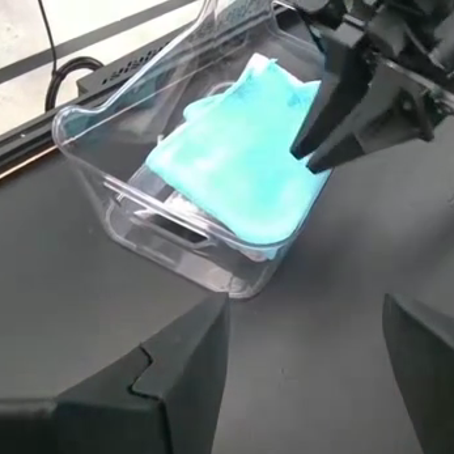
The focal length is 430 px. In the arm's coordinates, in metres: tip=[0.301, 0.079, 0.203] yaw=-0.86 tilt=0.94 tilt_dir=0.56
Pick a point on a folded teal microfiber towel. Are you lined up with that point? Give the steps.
Folded teal microfiber towel: pixel (236, 149)
Where the gripper would land if lowered vertically: (221, 436)
Error right in the image ≈ -0.007 m (measured in the arm's xy plane; from this camera angle, the point appears right of the landing spot)
Error up in the image ≈ 0.214 m
Image right, in the arm's axes = (cos(yaw), sin(yaw)) = (cos(-0.86), sin(-0.86)) = (0.652, -0.758)
Image up, in the arm's axes = (-sin(yaw), cos(yaw)) = (0.758, 0.652)
Move = error right * image right + error up * image up = -0.007 * (0.652, -0.758) + 0.214 * (0.758, 0.652) = (0.158, 0.145) m
New position = tip + move = (0.301, 0.079) + (0.158, 0.145) = (0.459, 0.224) m
Length of the move = sqrt(0.158^2 + 0.145^2) = 0.214 m
Lined up (within 0.02 m)? 0.214 >= 0.02, so no
